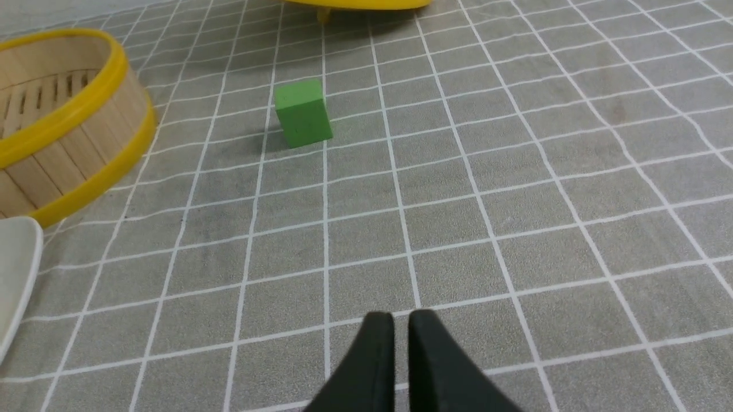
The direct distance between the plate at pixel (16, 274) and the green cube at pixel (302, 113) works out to 21 centimeters.
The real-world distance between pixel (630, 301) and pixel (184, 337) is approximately 23 centimeters.
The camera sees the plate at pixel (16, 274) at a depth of 32 centimeters.
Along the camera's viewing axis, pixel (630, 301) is 25 centimeters out.
